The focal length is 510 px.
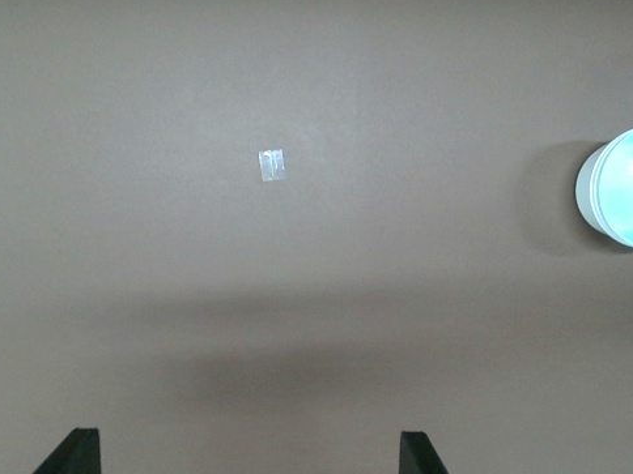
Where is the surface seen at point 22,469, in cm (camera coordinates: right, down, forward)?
(-31.7, 25.1, 51.7)

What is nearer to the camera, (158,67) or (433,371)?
(158,67)

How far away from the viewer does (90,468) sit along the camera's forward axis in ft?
0.456

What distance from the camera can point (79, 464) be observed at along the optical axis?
0.426 feet

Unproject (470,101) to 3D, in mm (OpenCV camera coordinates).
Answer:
(156, -139, 531)

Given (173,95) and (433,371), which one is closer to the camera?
(173,95)

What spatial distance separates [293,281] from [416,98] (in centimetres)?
22.6

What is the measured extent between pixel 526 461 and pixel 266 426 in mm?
286

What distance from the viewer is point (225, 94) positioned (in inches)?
20.11

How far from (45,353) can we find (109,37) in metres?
0.333

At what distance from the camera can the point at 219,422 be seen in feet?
1.736

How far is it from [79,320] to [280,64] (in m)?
0.336

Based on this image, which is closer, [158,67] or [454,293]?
[158,67]

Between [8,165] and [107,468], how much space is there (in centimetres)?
33.6

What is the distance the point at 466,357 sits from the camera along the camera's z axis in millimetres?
547

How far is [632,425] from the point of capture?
566mm

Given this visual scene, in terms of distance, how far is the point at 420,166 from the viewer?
1.744 ft

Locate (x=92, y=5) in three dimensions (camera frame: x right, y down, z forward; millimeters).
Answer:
(-223, -230, 493)

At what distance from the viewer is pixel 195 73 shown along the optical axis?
50.7 centimetres

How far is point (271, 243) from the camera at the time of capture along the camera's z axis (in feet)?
1.718

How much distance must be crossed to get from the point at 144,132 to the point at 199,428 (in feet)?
1.037
